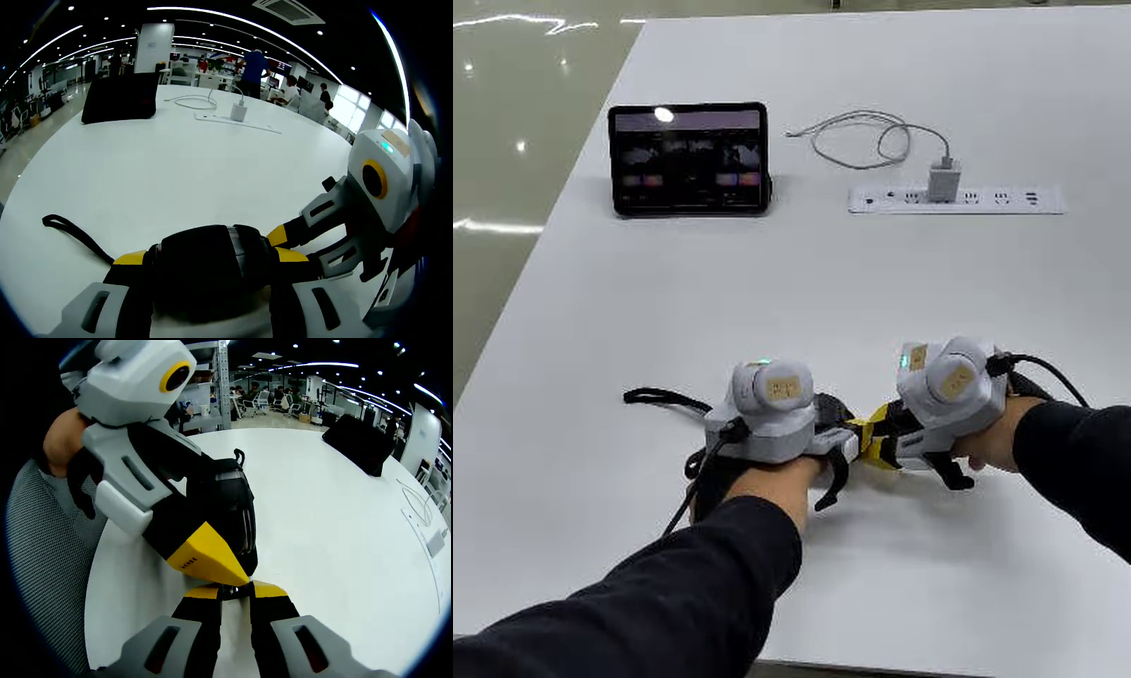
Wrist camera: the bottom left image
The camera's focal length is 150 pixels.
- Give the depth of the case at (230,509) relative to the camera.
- 0.087m.
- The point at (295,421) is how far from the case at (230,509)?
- 4.597m.
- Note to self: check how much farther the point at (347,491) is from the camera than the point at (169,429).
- 0.078m.
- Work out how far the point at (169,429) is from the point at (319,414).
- 5.079m.
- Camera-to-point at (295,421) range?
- 3.410m.
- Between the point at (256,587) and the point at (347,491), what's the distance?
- 0.236m.
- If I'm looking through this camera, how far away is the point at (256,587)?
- 0.091m.
